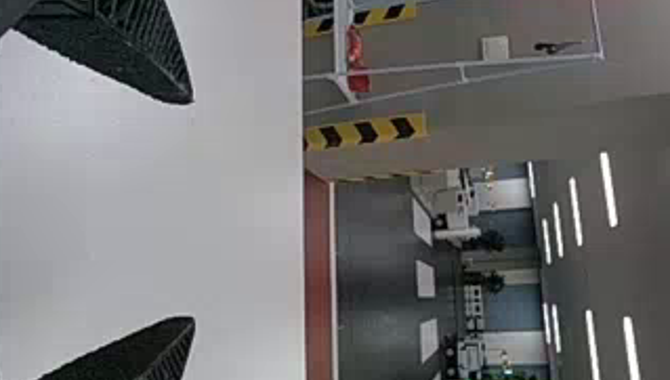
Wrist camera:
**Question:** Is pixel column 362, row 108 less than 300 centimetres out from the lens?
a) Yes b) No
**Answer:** a) Yes

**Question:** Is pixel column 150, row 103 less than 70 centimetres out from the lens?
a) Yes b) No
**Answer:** a) Yes

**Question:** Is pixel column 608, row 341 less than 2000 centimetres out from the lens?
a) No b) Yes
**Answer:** b) Yes

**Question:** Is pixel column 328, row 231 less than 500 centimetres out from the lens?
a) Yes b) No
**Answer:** a) Yes

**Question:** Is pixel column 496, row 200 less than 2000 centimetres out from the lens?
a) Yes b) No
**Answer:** a) Yes

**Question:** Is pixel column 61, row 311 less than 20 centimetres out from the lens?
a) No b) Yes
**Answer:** a) No

